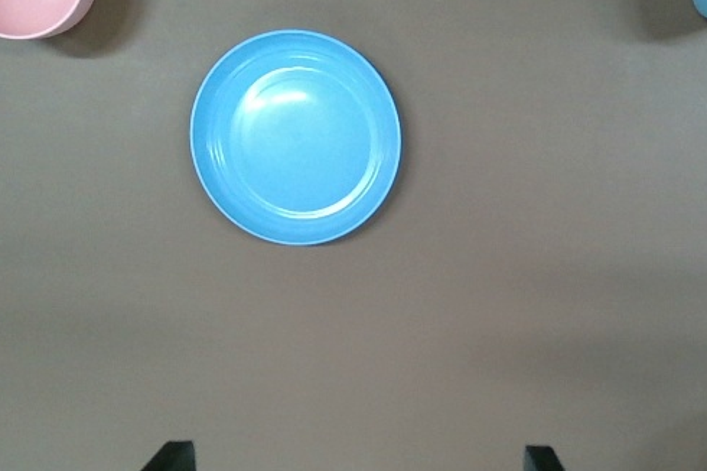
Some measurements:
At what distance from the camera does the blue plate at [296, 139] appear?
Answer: 21.3 in.
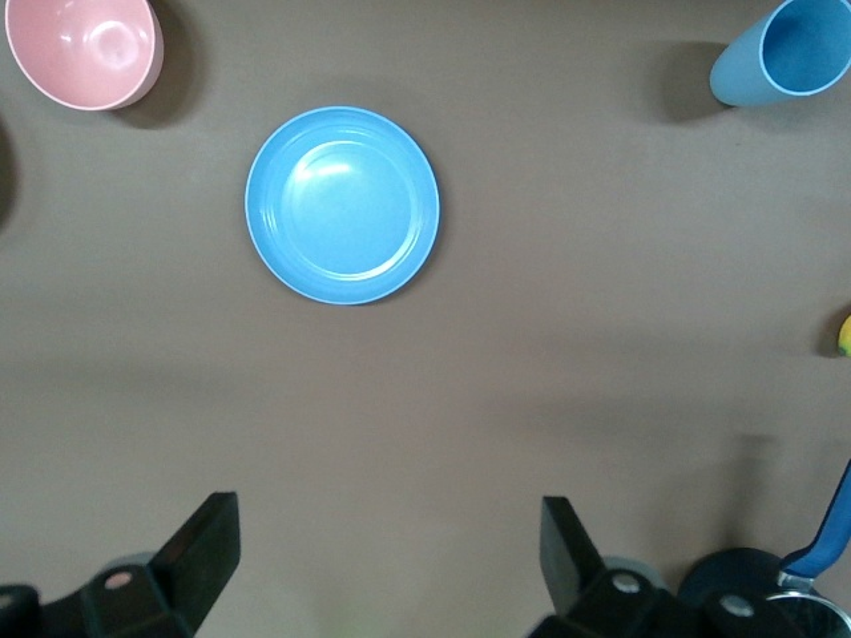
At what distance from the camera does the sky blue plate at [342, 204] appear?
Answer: 21.3 in.
